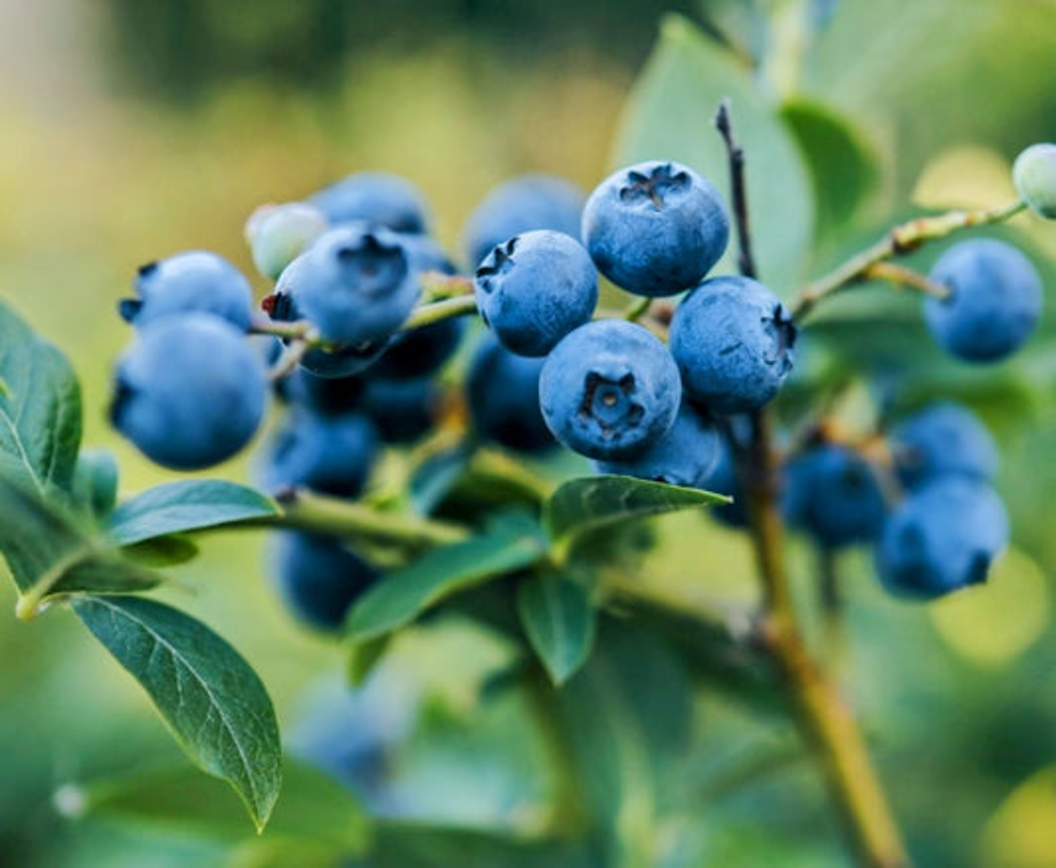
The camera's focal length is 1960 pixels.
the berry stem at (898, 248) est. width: 0.3 centimeters
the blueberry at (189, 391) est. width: 1.5 centimeters
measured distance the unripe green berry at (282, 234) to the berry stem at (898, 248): 7.3 centimeters
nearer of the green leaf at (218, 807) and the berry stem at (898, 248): the berry stem
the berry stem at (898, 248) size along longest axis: 3.0 centimeters
